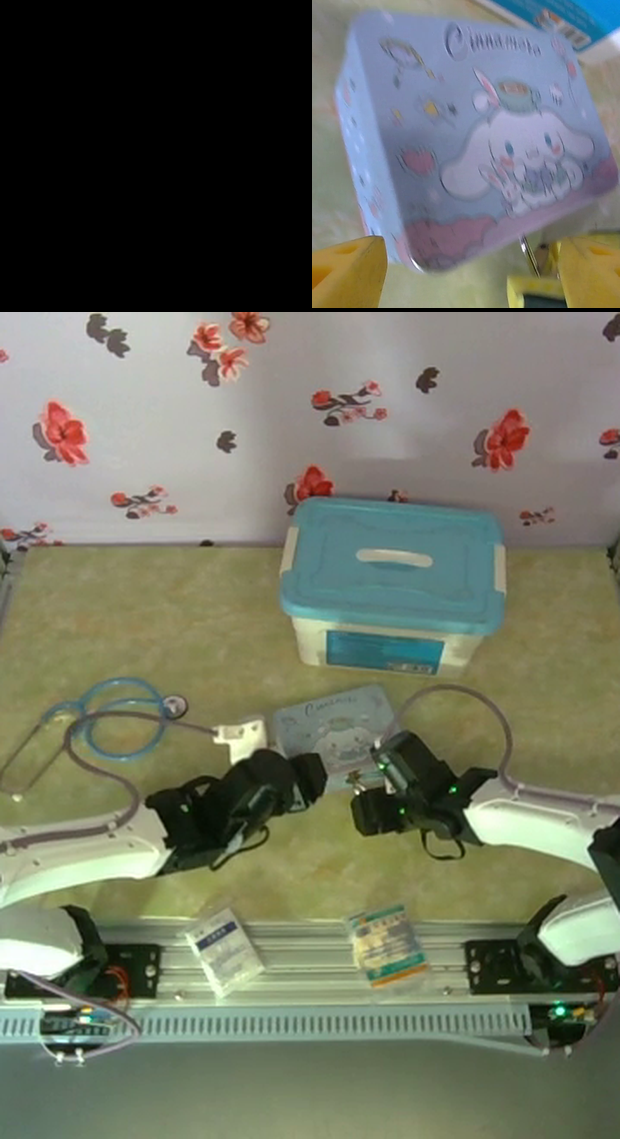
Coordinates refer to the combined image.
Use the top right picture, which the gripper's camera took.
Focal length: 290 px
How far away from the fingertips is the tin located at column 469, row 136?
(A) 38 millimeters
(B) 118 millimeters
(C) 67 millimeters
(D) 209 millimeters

(C) 67 millimeters

